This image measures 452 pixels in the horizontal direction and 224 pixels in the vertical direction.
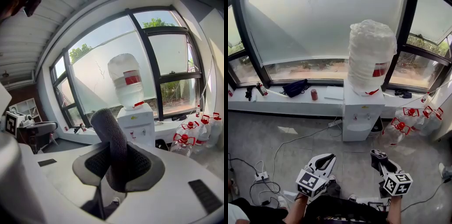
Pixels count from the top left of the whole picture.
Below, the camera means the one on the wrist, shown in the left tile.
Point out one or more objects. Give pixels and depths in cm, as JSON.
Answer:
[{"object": "dark grey cloth", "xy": [110, 136], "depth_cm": 9.2}, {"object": "dispenser", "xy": [136, 120], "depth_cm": 51.3}]

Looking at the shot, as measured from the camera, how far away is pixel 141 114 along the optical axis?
0.479 meters

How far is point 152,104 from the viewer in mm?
1045

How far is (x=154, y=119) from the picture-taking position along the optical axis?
3.433 ft

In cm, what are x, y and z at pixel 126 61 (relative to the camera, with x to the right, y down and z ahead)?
(10.4, -37.8, 41.3)

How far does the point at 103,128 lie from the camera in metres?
0.098

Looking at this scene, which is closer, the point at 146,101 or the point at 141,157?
the point at 141,157

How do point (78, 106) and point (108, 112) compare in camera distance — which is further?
point (78, 106)

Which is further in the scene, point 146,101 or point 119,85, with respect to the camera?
point 146,101

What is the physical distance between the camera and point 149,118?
47.4cm

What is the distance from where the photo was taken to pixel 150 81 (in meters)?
0.892

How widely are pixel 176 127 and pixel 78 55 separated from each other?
7.574ft

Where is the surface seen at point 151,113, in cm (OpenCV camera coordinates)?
(30.0, 1.3, 45.7)

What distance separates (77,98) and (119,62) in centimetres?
143.3

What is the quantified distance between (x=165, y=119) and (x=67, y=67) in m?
2.385

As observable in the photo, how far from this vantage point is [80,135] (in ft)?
5.102

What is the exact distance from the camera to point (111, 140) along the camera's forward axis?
91mm

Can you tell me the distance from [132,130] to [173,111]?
1060 millimetres
